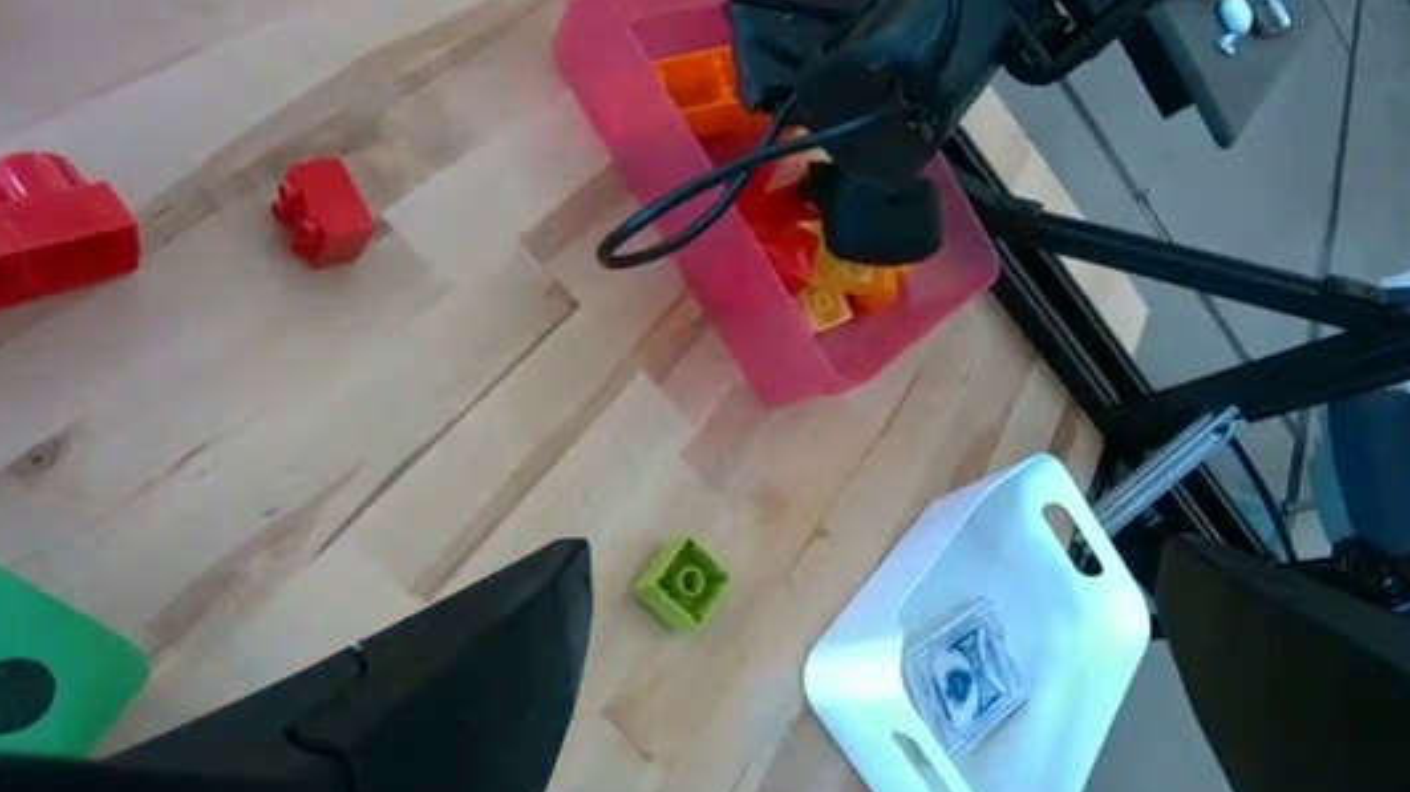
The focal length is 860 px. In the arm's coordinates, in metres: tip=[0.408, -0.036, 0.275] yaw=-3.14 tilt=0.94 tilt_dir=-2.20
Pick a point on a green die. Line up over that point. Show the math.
Green die: pixel (3, 684)
Spot straight below the gripper: (350, 682)
Offset right in the picture: about -0.093 m
Offset up in the picture: about -0.008 m
Picture right, in the arm's axes = (cos(yaw), sin(yaw)) = (cos(-3.14), sin(-3.14)) = (-1.000, -0.002)
Picture up, in the arm's axes = (-sin(yaw), cos(yaw)) = (0.002, -1.000)
Move = offset right * picture right + offset up * picture up = -0.093 * (-1.000, -0.002) + (-0.008) * (0.002, -1.000) = (0.093, 0.008) m
Target = tip + move = (0.408, -0.036) + (0.093, 0.008) = (0.501, -0.028) m
Distance to move = sqrt(0.093^2 + 0.008^2) = 0.093 m
Already lined up (within 0.02 m)? 0.093 >= 0.02, so no
